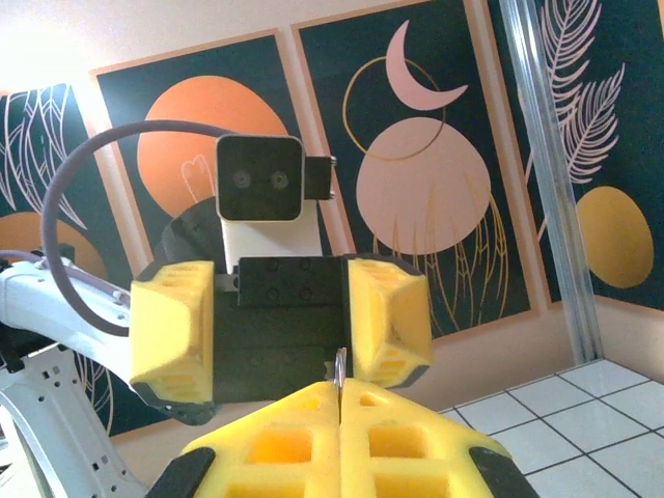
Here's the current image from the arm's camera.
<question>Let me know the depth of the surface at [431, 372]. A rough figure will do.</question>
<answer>79 centimeters</answer>
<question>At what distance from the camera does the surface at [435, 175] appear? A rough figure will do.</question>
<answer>77 centimeters</answer>
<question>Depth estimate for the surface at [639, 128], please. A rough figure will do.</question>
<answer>59 centimeters</answer>
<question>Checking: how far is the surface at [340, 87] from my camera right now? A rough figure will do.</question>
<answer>73 centimeters</answer>
